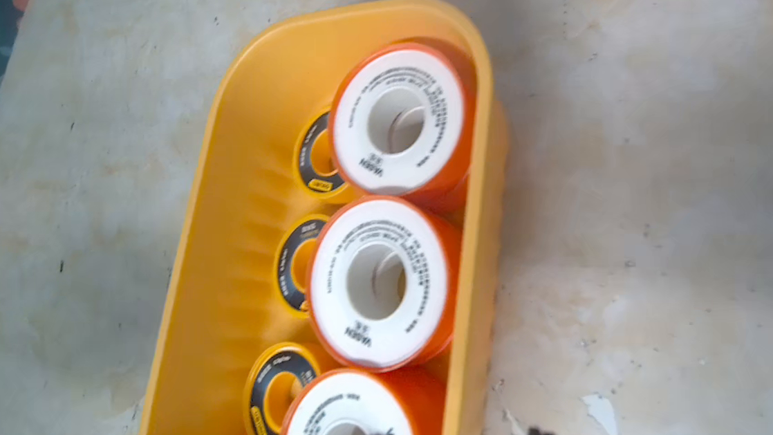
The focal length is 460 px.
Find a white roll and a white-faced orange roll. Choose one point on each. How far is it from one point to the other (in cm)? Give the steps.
White roll: at (399, 109), depth ≈ 23.1 cm
White-faced orange roll: at (381, 294), depth ≈ 21.5 cm
Difference across the image ≈ 8.3 cm
Depth difference = 23.1 - 21.5 = 1.6 cm
Straight-line distance = √(difference across the image² + depth difference²) = √(8.3² + 1.6²) = 8.5 cm
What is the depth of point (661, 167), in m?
0.217
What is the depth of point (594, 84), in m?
0.239
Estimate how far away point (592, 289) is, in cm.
21.8
